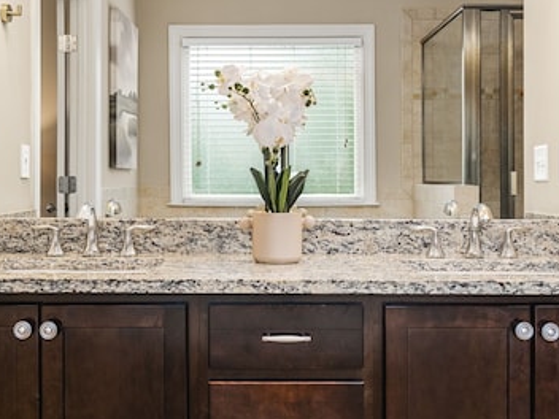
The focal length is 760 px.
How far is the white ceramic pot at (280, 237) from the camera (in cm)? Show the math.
Opposite edges: (277, 212), (277, 264)
True size ≈ 13.4 cm
Size in pixels = 264 − 212 = 52 px
Depth = focal length × true size ÷ size in pixels = 760 × 13.4 ÷ 52 = 195.8 cm
